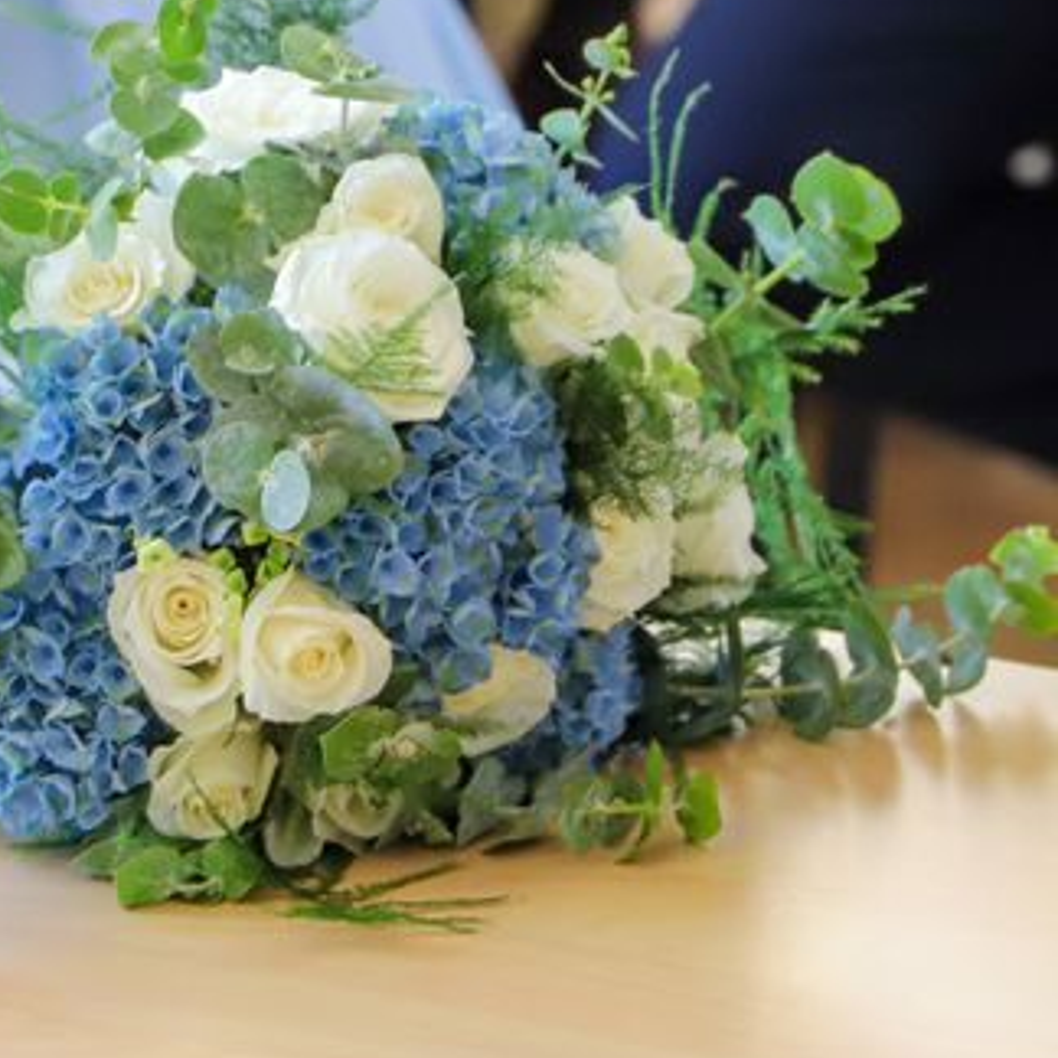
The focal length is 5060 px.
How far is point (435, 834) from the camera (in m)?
1.578
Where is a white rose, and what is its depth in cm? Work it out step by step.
Position in the image: (373, 308)
Opposite edges: (292, 246), (462, 380)
Size in pixels = √((462 - 292)² + (380 - 246)²) = 216 px
Real size ≈ 6.4 cm
Depth = focal length · real size / size in pixels = 5060 · 6.4 / 216 = 149.9 cm
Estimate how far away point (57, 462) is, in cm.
152.9
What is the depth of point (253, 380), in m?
1.506
